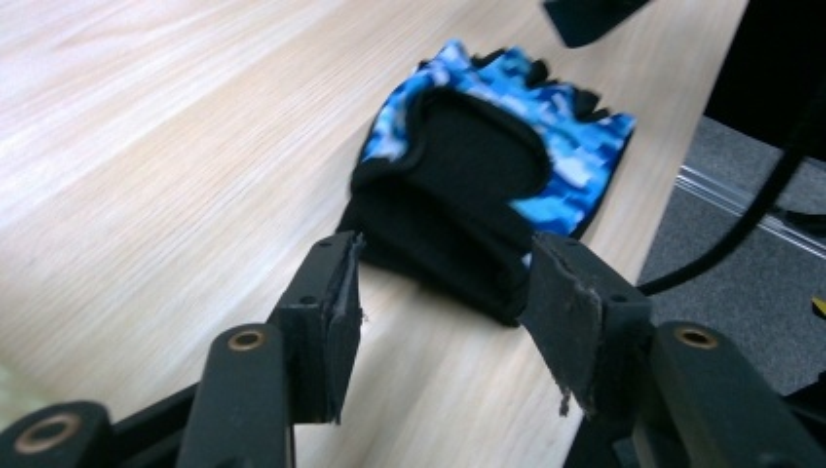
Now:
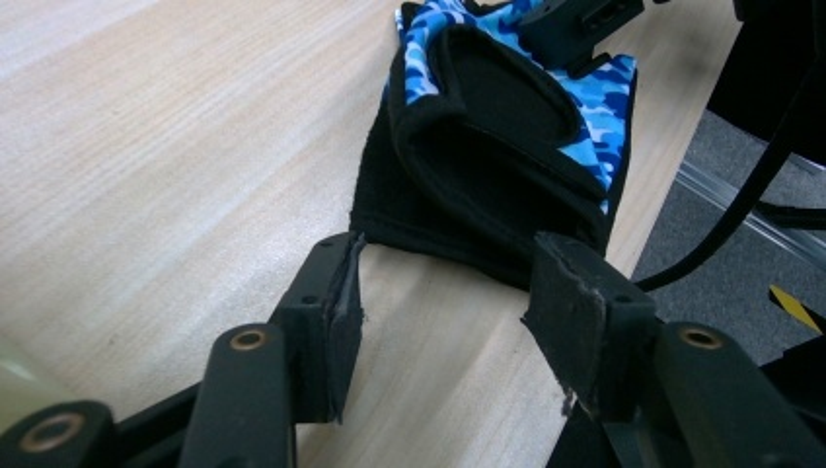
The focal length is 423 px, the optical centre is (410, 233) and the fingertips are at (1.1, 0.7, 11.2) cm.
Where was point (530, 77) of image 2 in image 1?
[510, 129]
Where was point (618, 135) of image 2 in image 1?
[599, 185]
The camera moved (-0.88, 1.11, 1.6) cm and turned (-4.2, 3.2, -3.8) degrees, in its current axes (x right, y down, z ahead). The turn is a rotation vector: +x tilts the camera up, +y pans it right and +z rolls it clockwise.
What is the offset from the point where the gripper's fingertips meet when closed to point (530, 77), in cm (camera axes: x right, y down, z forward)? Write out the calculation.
Same point in image 1: (510, 129)
Lens distortion: small
Corrected for the turn = (510, 129) rotated by (4.2, -3.2, 3.8) degrees = (495, 103)
Shift in x = 495 - 530 = -35 px
Pixels from centre = 495 - 410 = 85 px
Depth = (focal length * move right - pixels from centre * move ahead) / shift = (423 * (-0.88) - 85 * 1.6) / (-35) = (-372.24 - 136) / (-35) = -508.24 / (-35) = 14.5 cm
Right of the camera = (x - centre x) * depth / focal length = (530 - 410) * 14.5 / 423 = 4.1 cm
Down from the camera = (y - centre y) * depth / focal length = (77 - 233) * 14.5 / 423 = -5.3 cm
From the fingertips = (right, down, depth) - fingertips = (4.1, -5.3, 14.5) - (1.1, 0.7, 11.2) = (3.0, -6.0, 3.3) cm
Between the fingers? no
